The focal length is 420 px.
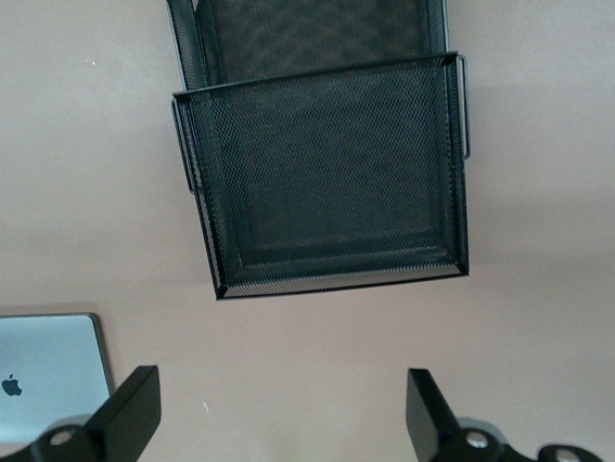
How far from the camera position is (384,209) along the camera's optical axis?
0.52 metres

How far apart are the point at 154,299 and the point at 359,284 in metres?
0.33

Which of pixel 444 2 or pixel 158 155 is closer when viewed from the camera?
pixel 444 2

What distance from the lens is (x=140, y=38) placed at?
0.51 meters

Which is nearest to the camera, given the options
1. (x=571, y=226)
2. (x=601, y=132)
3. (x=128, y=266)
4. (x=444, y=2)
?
(x=444, y=2)

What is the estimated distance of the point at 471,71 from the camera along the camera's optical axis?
48.3cm

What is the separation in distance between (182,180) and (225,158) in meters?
0.16

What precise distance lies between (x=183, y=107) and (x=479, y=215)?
373mm

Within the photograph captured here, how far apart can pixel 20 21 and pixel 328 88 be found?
41.1 cm

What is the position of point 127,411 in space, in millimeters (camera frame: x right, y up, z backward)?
(-53, -53, -124)

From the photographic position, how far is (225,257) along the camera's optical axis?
441 mm

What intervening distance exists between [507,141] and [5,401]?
81.9 cm

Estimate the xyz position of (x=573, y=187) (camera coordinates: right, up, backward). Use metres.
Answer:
(0.327, 0.054, -0.506)

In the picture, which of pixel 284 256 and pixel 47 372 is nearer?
pixel 284 256

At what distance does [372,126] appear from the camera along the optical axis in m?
0.44

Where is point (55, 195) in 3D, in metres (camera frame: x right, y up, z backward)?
(-0.340, 0.048, -0.569)

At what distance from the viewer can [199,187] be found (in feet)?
1.33

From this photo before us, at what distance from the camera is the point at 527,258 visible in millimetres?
534

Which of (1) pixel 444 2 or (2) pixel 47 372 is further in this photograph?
(2) pixel 47 372

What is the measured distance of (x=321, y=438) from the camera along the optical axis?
63.6 centimetres

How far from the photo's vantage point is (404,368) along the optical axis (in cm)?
59.3

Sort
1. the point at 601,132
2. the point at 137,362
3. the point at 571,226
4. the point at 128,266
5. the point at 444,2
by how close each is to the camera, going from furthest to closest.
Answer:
the point at 137,362
the point at 128,266
the point at 571,226
the point at 601,132
the point at 444,2

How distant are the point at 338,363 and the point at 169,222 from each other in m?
0.31
